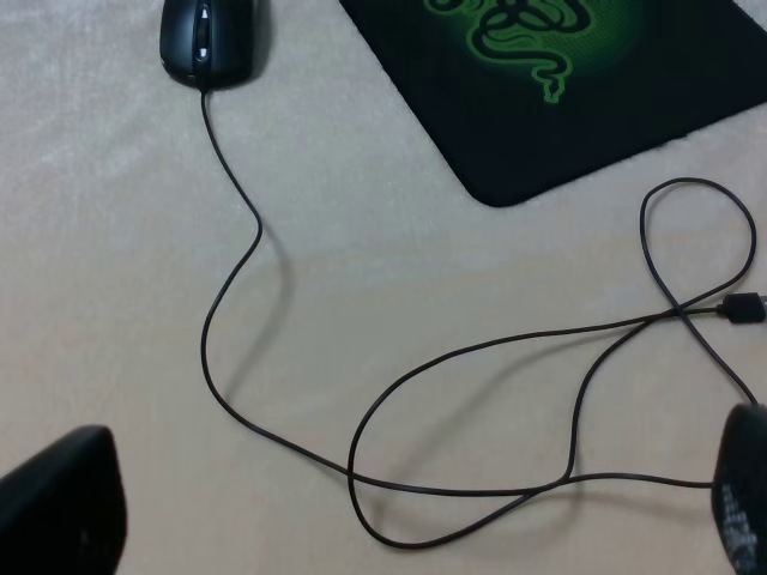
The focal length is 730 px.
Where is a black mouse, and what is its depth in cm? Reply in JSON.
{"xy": [206, 35], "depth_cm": 45.5}
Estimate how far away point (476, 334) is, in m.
0.38
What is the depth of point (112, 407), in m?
0.35
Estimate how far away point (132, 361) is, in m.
0.37
